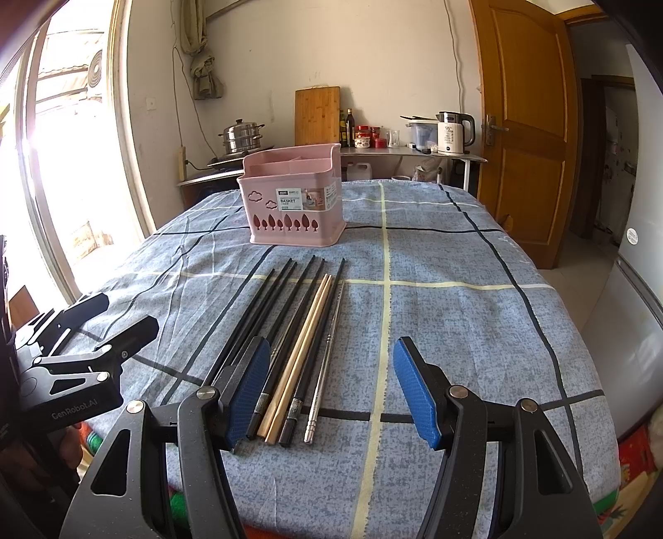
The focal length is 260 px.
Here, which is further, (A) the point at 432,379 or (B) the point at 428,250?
(B) the point at 428,250

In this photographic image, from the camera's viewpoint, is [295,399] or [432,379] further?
[295,399]

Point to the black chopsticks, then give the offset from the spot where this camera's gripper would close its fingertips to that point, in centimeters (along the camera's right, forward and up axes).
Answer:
(291,331), offset (-3.7, 10.1, -1.3)

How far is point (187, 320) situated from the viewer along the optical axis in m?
0.253

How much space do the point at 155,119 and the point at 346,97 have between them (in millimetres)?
1239

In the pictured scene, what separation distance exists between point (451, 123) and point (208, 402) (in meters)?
1.403

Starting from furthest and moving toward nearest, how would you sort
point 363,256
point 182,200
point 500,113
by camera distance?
point 182,200
point 500,113
point 363,256

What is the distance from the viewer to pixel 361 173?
1.531m

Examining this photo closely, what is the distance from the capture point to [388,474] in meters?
0.118

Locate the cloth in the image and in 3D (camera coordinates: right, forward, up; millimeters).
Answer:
(456,310), at (127, 235, -32)

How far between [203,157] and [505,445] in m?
2.026

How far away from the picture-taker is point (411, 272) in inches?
11.56

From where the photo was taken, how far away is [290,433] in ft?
0.482

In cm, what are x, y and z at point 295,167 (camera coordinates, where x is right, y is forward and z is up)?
(-5.3, 36.2, 16.9)

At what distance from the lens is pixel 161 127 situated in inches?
43.73

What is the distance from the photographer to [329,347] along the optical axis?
0.693ft

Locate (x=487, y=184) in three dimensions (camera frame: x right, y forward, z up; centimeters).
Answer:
(92.4, 121.6, 55.2)

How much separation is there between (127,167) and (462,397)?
1.685m

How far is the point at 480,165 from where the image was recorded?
1.169 meters
